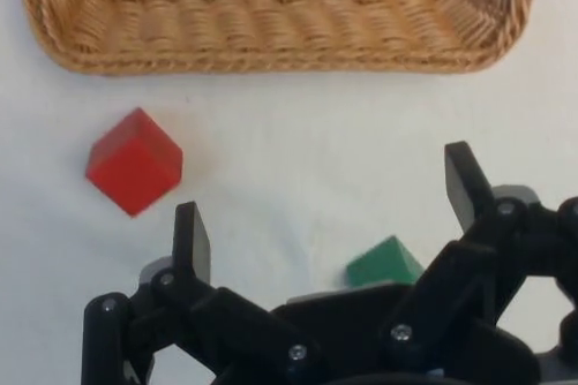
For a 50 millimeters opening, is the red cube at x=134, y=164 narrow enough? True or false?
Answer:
false
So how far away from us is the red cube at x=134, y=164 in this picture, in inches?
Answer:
approx. 19.3 inches
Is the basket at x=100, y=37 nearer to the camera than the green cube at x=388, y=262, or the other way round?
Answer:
the basket
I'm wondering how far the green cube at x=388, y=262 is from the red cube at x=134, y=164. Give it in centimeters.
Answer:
approx. 22.2 centimeters
